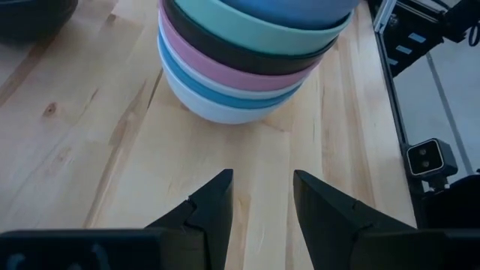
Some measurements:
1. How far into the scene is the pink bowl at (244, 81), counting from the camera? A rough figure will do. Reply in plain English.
From the viewpoint of this photo, the pink bowl at (244, 81) is 176 millimeters away.
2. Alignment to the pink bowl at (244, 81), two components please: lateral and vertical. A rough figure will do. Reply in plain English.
The gripper is lined up with the pink bowl at (244, 81) once it moves 9 millimeters to the left and 34 millimeters up.
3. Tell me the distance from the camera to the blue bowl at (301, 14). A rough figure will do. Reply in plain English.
The estimated depth of the blue bowl at (301, 14) from the camera is 136 millimeters.
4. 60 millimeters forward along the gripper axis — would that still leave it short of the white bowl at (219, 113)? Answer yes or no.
Yes
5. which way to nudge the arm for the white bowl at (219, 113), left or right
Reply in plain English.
Aligning the TCP with the white bowl at (219, 113) requires a shift to the left.
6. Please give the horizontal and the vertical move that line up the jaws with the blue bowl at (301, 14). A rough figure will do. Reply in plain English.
In the wrist camera view, aligning the jaws with the blue bowl at (301, 14) takes a move of 23 millimeters to the right and 74 millimeters up.
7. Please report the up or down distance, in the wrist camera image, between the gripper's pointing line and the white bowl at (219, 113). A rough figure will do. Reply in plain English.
In the tool frame, the up-or-down offset from the tool line to the white bowl at (219, 113) is 2 millimeters up.
